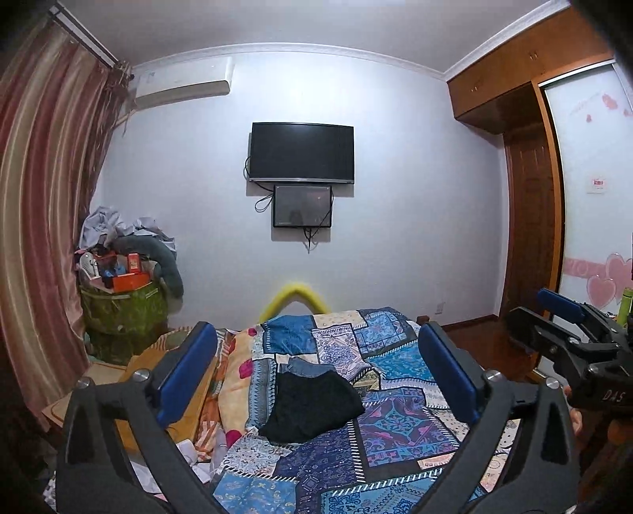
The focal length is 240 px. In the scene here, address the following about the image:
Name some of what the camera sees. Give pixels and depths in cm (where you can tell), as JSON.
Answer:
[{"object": "blue denim garment", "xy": [307, 366], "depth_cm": 75.9}, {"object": "wardrobe", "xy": [534, 198]}, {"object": "patchwork bedspread", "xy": [396, 431], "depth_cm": 39.8}]

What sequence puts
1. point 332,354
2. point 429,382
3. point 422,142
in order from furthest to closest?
point 422,142, point 332,354, point 429,382

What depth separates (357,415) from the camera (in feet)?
1.565

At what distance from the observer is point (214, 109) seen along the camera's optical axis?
1.487 meters

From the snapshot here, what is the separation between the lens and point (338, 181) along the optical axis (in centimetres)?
163.3

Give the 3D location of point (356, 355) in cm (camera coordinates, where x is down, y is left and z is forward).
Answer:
(38.3, -15.1, 87.5)

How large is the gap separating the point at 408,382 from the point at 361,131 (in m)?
1.706

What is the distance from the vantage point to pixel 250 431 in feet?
1.445

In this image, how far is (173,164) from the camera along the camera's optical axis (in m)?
1.493

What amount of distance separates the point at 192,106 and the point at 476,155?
2.581 meters

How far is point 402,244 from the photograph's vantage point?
1.847m

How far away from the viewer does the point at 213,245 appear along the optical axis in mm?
1619

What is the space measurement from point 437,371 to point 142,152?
2139 mm

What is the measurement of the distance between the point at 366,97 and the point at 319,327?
1.767 m

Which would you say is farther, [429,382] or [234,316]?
[234,316]

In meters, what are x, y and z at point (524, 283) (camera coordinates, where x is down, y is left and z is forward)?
(0.273, -2.035, 1.739)

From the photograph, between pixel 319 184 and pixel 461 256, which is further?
pixel 461 256

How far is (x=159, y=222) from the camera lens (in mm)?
1525
